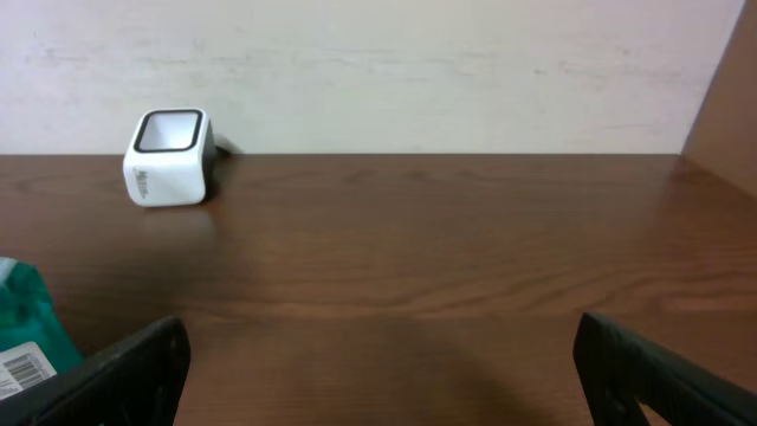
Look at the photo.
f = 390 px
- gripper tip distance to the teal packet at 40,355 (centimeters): 19.0
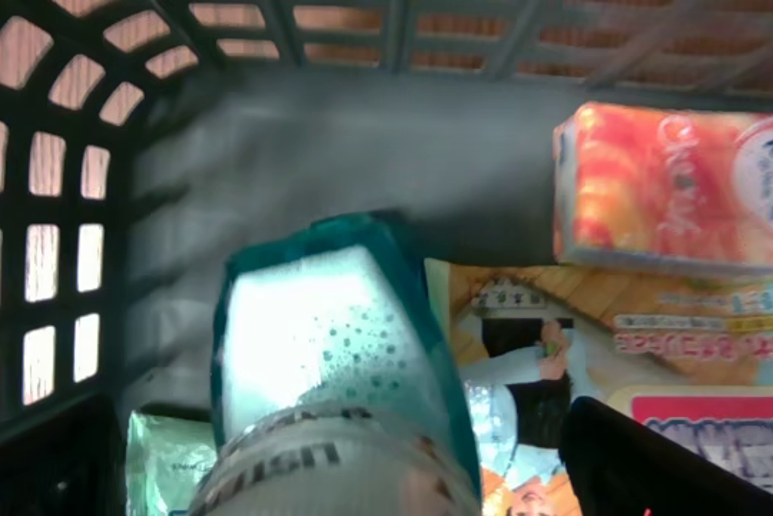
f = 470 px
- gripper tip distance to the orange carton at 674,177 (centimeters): 13.9
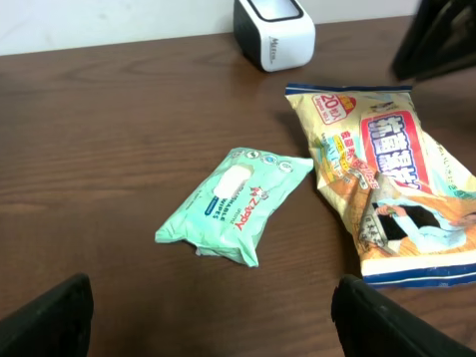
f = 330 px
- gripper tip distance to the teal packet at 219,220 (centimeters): 14.9
